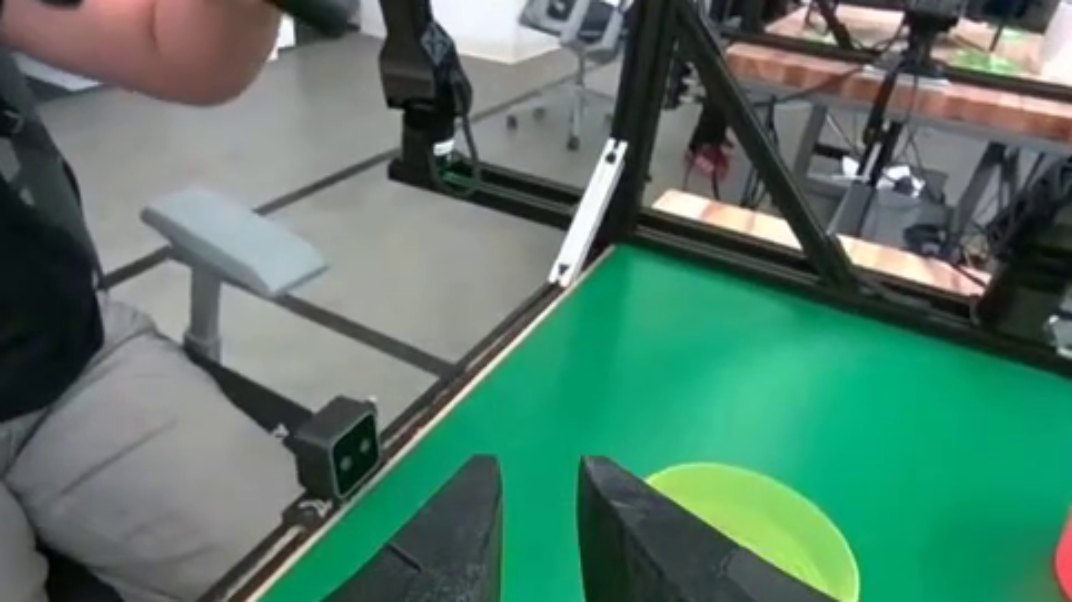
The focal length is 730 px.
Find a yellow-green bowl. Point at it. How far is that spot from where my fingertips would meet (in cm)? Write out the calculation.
Where the fingertips would meet: at (558, 506), depth ≈ 10.9 cm
Yellow-green bowl: at (763, 516), depth ≈ 42.6 cm
Ahead = object depth − fingertip depth = 42.6 − 10.9 = 31.7 cm
Right of the fingertips ≈ 15.1 cm
Down from the fingertips ≈ 6.0 cm
Total distance = √(ahead² + right² + down²) = √(31.7² + 15.1² + 6.0²) = 35.6 cm
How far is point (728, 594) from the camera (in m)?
0.067
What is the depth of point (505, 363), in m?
0.602
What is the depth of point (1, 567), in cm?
49.1
